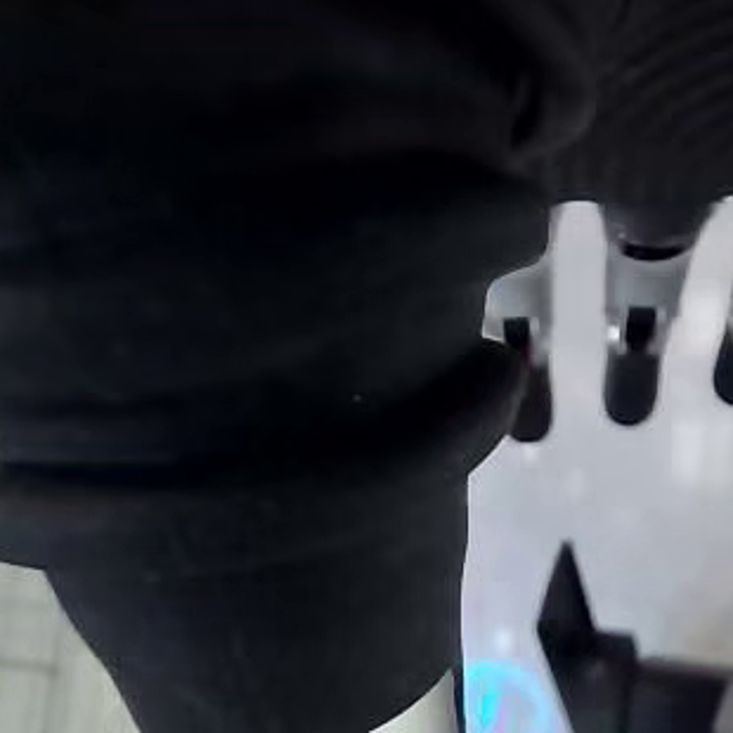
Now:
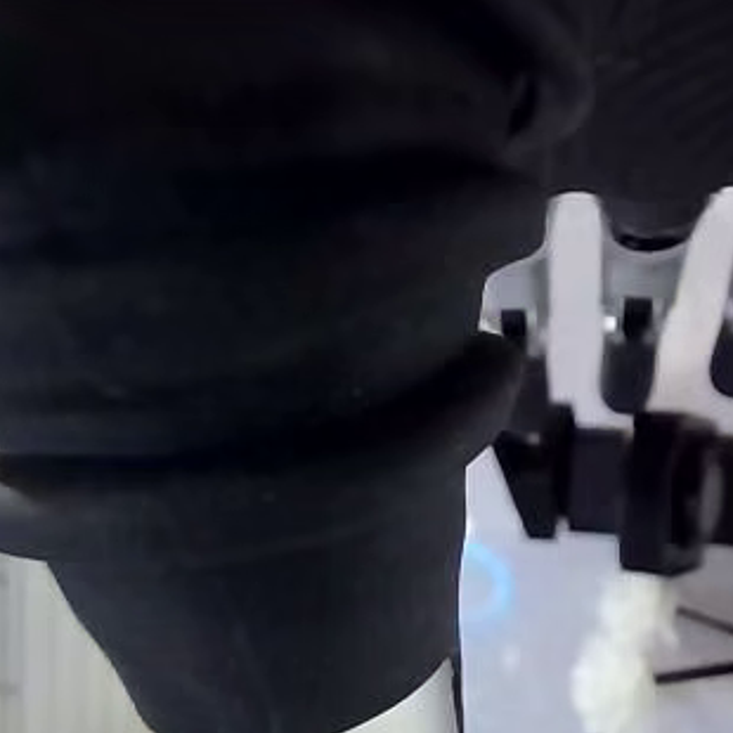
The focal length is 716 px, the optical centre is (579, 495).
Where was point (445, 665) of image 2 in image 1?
on the gripper
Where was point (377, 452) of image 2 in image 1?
on the gripper
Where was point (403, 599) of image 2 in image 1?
on the gripper
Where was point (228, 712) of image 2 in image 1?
on the gripper
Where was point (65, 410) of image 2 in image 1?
on the gripper
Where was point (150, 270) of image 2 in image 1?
on the gripper
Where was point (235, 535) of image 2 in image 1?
on the gripper
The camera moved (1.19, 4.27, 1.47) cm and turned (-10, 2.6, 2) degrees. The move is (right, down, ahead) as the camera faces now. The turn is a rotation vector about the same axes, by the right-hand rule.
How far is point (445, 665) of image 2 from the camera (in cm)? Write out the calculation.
In image 1: it moves with the camera, so can't triangulate
Depth ≈ 7.2 cm
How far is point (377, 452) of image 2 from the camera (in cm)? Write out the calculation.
In image 1: it moves with the camera, so can't triangulate
Depth ≈ 5.5 cm
